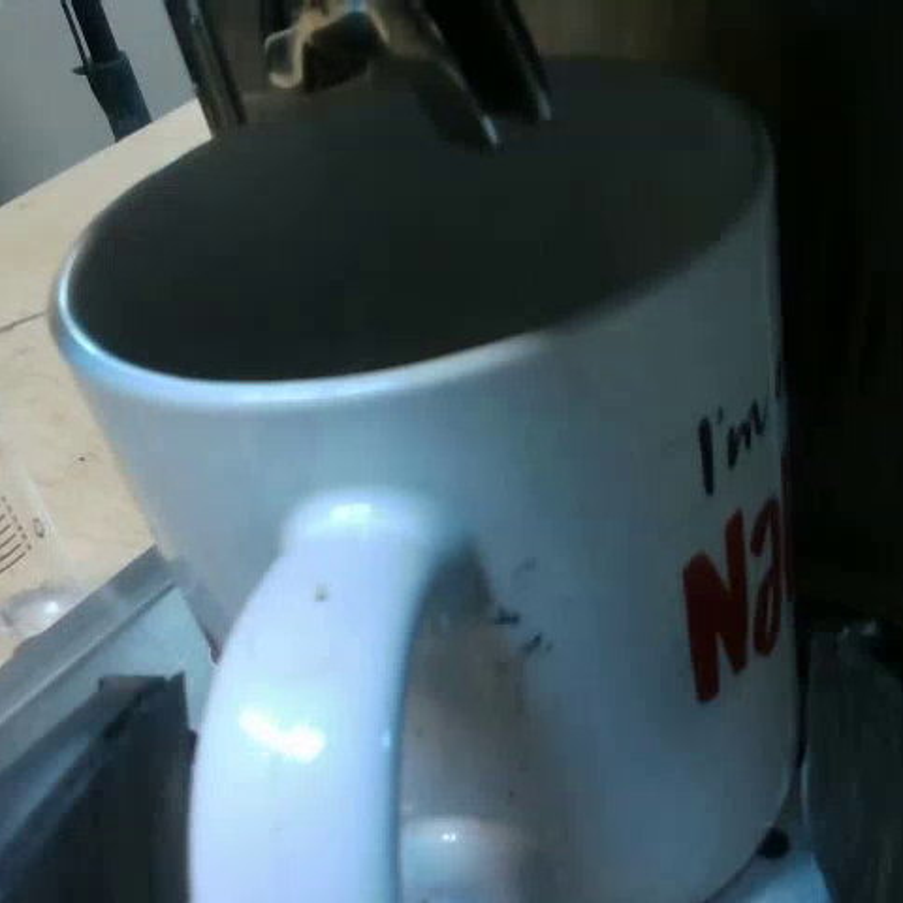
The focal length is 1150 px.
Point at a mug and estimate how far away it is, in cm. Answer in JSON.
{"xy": [435, 403], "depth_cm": 9.9}
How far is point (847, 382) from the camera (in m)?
0.168
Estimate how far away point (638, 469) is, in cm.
11.1
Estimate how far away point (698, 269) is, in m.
0.106
